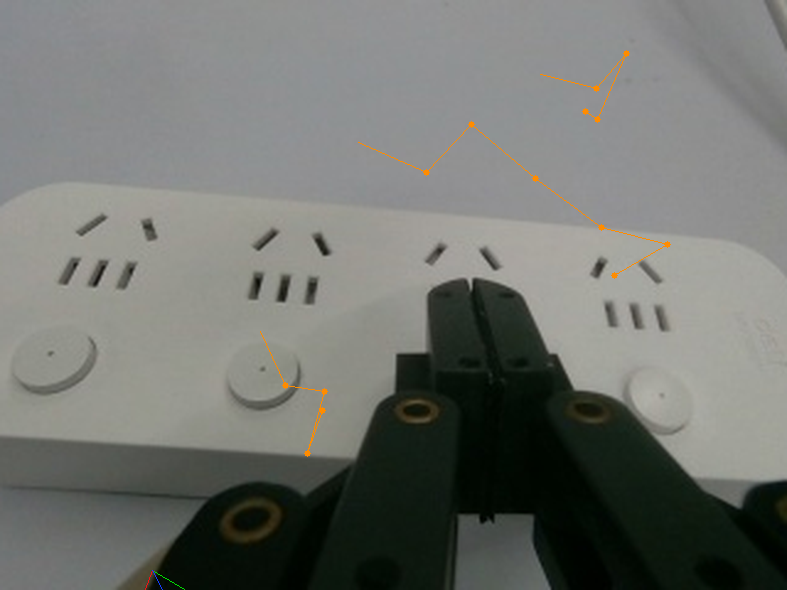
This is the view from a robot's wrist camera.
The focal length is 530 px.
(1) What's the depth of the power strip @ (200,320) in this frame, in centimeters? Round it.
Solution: 12 centimeters or so.
